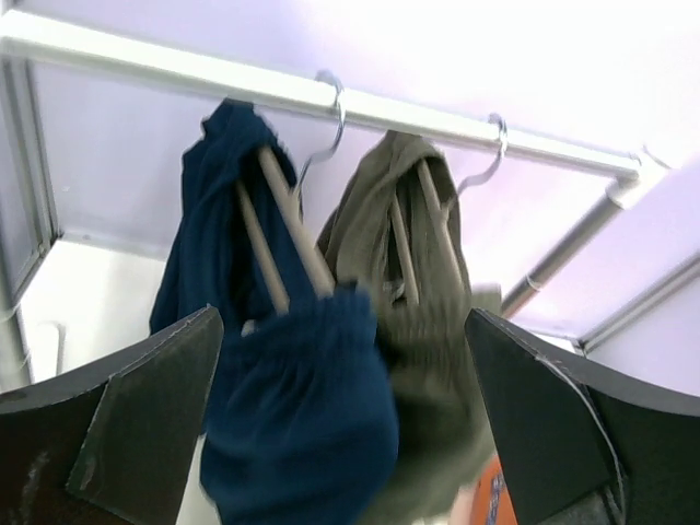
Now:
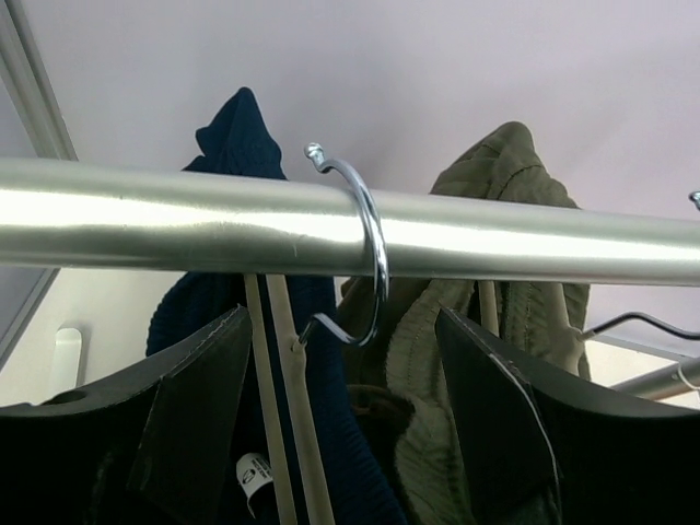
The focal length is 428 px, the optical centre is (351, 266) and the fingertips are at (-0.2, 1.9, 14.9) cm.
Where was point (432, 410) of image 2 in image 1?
[369, 285]
